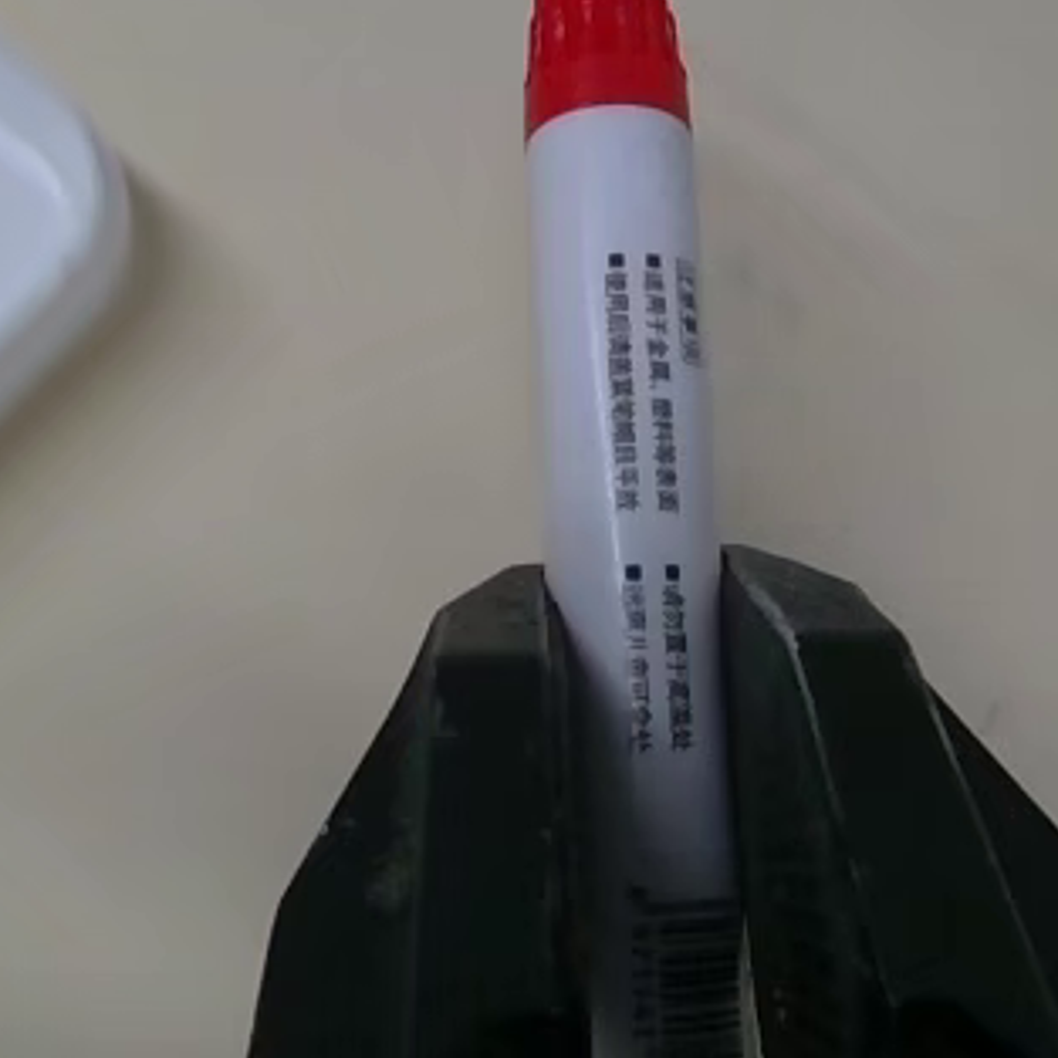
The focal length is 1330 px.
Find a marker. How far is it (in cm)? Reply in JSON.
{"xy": [627, 407], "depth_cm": 9.0}
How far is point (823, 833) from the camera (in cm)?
6.6
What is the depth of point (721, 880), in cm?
8.2
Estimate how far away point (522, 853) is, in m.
0.065
